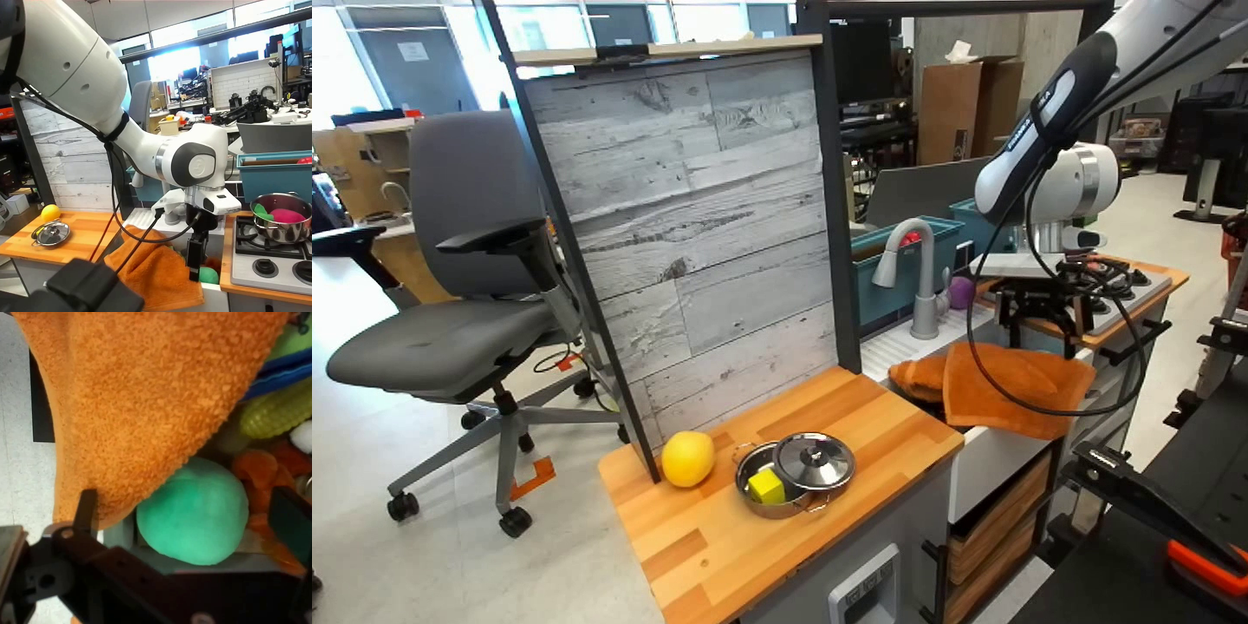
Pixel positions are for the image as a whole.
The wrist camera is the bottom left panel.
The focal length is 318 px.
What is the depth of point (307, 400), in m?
0.182
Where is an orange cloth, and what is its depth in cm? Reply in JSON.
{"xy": [151, 399], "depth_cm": 13.5}
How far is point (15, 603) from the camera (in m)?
0.099
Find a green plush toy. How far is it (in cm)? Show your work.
Location: (194, 511)
Opposite edges: (158, 552), (239, 481)
Apparent span = sqrt((239 - 158)^2 + (552 - 481)^2) = 108 px
True span: about 6.5 cm
Distance = focal length * true span / apparent span = 318 * 6.5 / 108 = 19.1 cm
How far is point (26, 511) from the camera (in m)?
0.843
